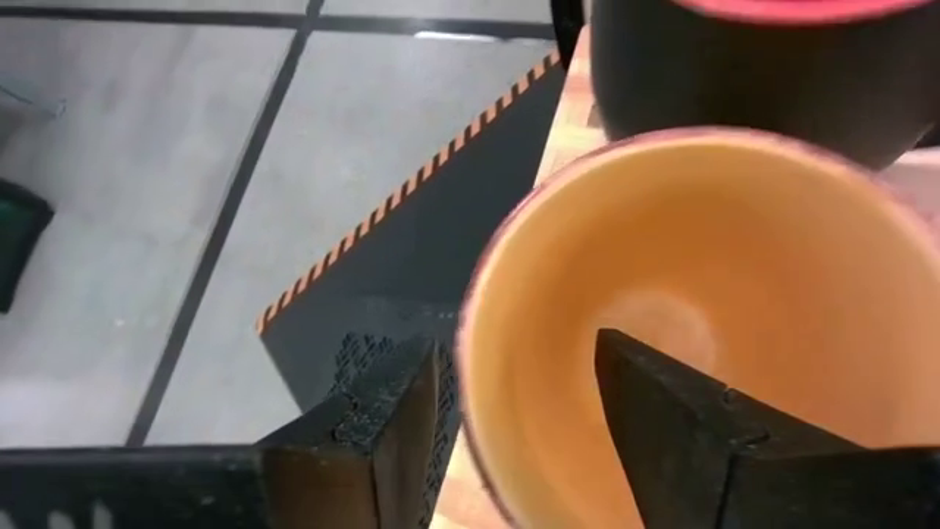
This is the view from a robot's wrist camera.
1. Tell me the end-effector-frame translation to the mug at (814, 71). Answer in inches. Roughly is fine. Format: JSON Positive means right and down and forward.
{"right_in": 3, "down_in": -2, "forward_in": 1}
